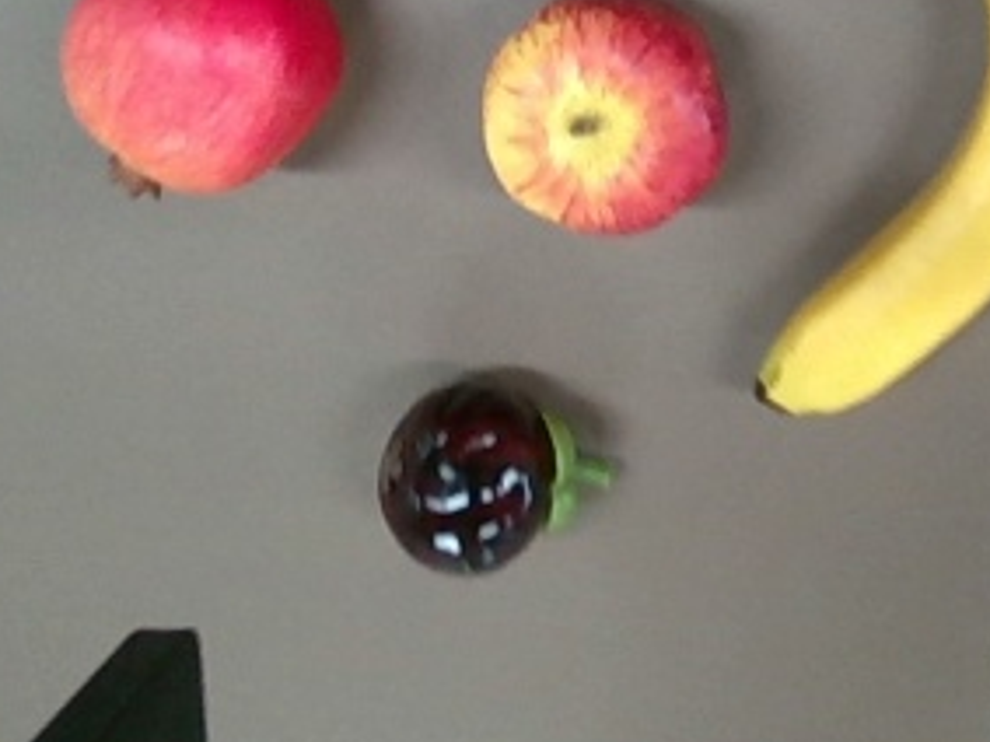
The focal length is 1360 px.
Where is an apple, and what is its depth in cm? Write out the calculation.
Position in the image: (599, 99)
Endpoints: (484, 112), (725, 112)
Apparent span = 725 - 484 = 241 px
Physical span ≈ 6.7 cm
Depth = focal length * physical span / apparent span = 1360 * 6.7 / 241 = 37.8 cm
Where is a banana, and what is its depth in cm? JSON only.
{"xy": [949, 250], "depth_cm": 40.0}
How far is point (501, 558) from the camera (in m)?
0.435
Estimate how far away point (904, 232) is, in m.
0.408
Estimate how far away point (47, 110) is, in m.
0.460
